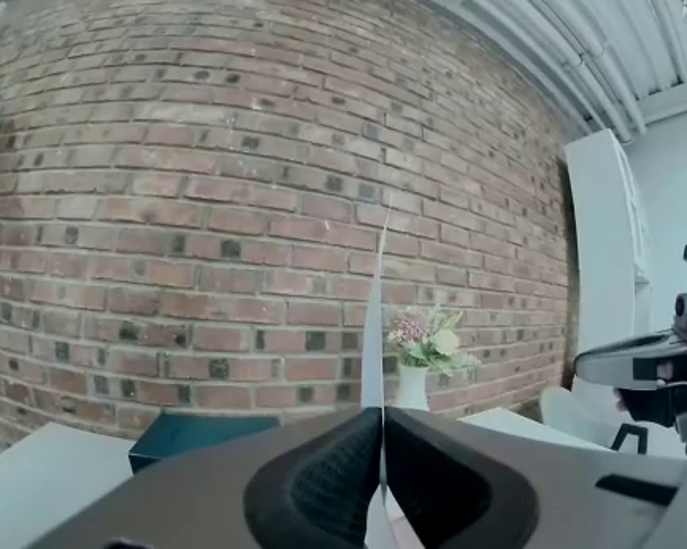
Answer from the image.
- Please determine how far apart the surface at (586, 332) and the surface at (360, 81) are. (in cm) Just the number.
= 134.6
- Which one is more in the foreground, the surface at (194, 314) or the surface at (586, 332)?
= surface at (194, 314)
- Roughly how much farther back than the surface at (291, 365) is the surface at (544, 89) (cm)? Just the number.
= 58.3
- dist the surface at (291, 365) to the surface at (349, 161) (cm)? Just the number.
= 50.2
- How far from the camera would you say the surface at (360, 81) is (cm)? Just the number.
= 61.4
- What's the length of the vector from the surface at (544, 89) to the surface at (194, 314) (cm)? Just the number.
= 222.2
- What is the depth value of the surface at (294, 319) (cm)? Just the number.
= 50.7
